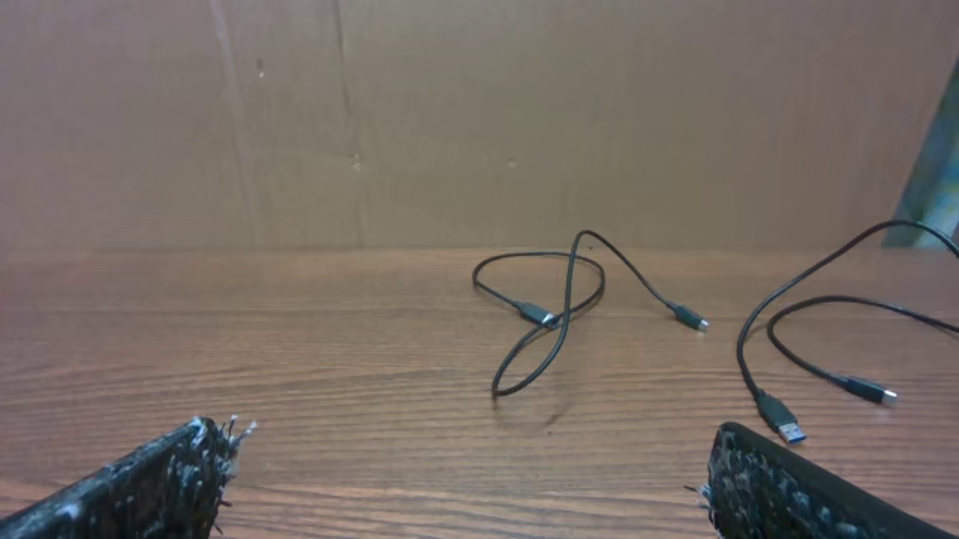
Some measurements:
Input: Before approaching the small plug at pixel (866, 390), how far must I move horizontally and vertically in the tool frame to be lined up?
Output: right 29.7 cm, down 16.6 cm
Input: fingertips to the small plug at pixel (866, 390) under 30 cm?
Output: no
